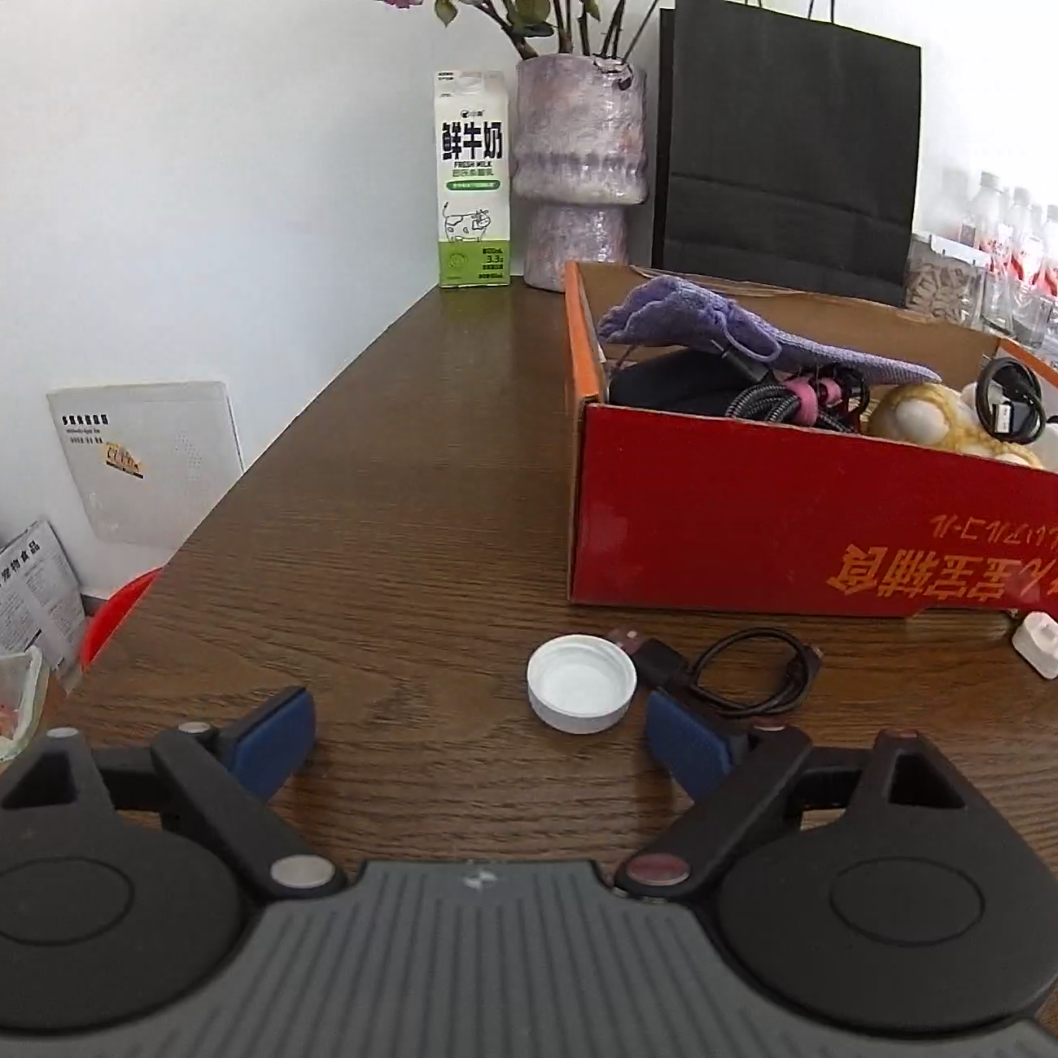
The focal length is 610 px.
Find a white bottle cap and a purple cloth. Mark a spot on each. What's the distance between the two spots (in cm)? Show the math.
White bottle cap: pixel (579, 677), depth ≈ 16.1 cm
Purple cloth: pixel (671, 310), depth ≈ 20.2 cm
Difference across the image ≈ 12.8 cm
Depth difference = 20.2 − 16.1 = 4.1 cm
Total distance = √(difference across the image² + depth difference²) = √(12.8² + 4.1²) = 13.4 cm
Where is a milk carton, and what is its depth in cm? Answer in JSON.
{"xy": [471, 104], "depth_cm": 46.7}
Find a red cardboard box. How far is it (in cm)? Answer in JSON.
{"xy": [692, 512], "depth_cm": 16.5}
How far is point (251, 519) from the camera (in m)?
0.244
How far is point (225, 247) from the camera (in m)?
0.678
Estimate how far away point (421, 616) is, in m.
0.196
